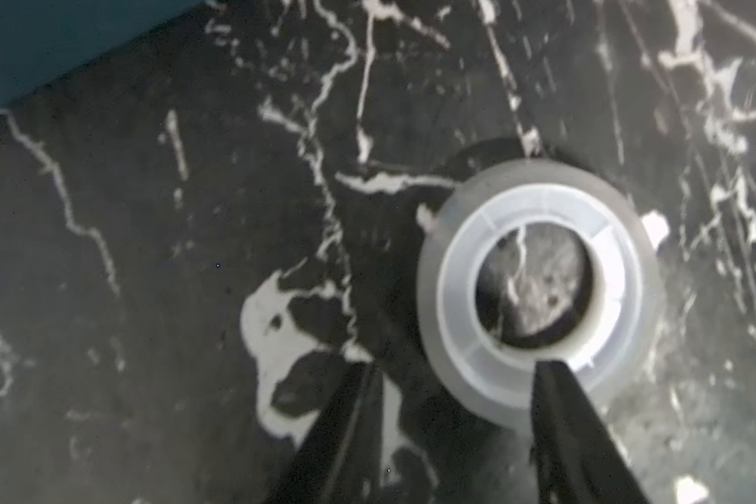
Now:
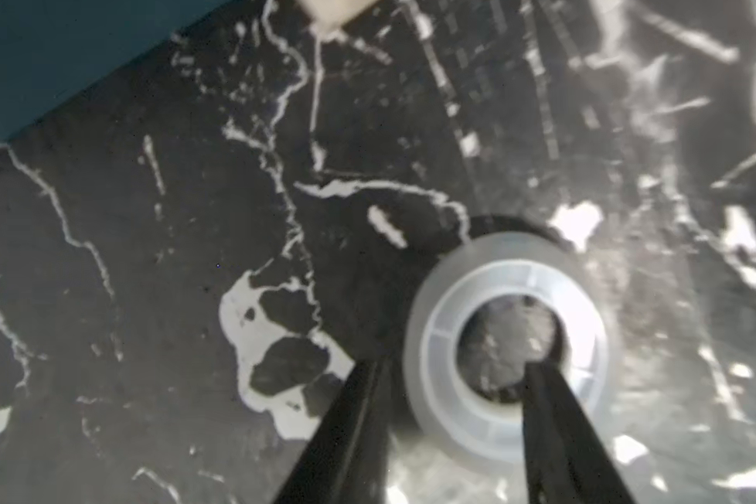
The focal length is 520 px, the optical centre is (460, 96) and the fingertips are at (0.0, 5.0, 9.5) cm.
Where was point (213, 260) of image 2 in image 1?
[238, 258]
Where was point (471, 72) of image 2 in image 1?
[537, 63]
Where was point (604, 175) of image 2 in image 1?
[674, 185]
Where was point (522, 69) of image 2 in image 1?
[592, 63]
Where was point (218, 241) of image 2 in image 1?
[245, 236]
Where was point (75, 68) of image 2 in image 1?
[100, 22]
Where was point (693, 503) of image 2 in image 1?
out of view
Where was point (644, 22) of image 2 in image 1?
[720, 22]
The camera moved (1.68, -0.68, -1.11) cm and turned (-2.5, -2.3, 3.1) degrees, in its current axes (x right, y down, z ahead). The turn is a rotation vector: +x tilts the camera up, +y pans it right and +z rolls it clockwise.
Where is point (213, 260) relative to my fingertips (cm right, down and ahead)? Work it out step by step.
Same point in image 1: (238, 258)
Lens distortion: small
With the camera's turn undone = (238, 258) rotated by (2.5, 2.3, -3.1) degrees = (273, 242)
Disparity in x = 273 - 213 = 60 px
Pixels from centre = 273 - 460 = -187 px
Depth = (focal length · move right - pixels from centre · move ahead) / disparity = (520 · 1.68 - (-187) · (-1.11)) / 60 = (873.6 - 207.57) / 60 = 666.03 / 60 = 11.1 cm
Right of the camera ≈ -5.3 cm
Down from the camera ≈ 3.3 cm
Offset = (right, down, depth) - fingertips = (-5.3, 3.3, 11.1) - (0.0, 5.0, 9.5) = (-5.3, -1.7, 1.6) cm
Between the fingers? no
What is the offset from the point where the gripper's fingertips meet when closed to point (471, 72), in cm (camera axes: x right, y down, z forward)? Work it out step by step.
Same point in image 1: (537, 63)
Lens distortion: small
With the camera's turn undone = (537, 63) rotated by (2.5, 2.3, -3.1) degrees = (556, 35)
Disparity in x = 556 - 471 = 85 px
Pixels from centre = 556 - 460 = 96 px
Depth = (focal length · move right - pixels from centre · move ahead) / disparity = (520 · 1.68 - 96 · (-1.11)) / 85 = (873.6 - (-106.56)) / 85 = 980.16 / 85 = 11.5 cm
Right of the camera = (x - centre x) · depth / focal length = (471 - 460) · 11.5 / 520 = 0.2 cm
Down from the camera = (y - centre y) · depth / focal length = (72 - 96) · 11.5 / 520 = -0.5 cm
Offset = (right, down, depth) - fingertips = (0.2, -0.5, 11.5) - (0.0, 5.0, 9.5) = (0.2, -5.5, 2.0) cm
Between the fingers? no
